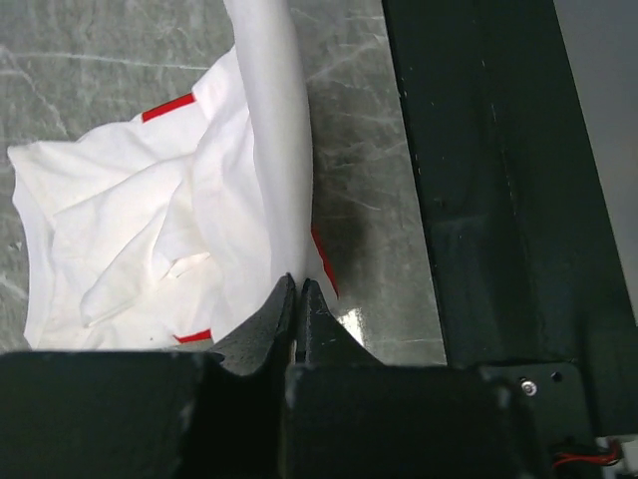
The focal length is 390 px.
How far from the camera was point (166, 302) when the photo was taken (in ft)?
1.159

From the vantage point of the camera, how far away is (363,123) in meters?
0.320

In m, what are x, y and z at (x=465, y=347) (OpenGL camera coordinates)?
(0.107, -0.077, -0.283)

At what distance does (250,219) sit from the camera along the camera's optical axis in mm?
288

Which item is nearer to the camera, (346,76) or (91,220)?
(346,76)

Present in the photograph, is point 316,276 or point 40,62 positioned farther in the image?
point 40,62

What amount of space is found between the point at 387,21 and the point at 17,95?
41.1cm

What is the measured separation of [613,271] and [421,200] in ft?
0.447

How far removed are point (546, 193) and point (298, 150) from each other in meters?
0.212

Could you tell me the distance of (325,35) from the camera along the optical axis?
0.336 metres

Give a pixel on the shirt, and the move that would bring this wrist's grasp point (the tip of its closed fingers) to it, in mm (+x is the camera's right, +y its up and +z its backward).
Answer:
(269, 180), offset (-13, 41, -1)

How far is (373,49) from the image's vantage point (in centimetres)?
32.3

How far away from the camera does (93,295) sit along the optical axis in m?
0.346

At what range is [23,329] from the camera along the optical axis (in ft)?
1.318

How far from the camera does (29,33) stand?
436mm

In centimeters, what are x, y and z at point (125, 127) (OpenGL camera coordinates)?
(-19.0, 11.3, -38.3)

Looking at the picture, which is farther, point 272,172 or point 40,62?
point 40,62

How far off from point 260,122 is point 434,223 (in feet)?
0.616
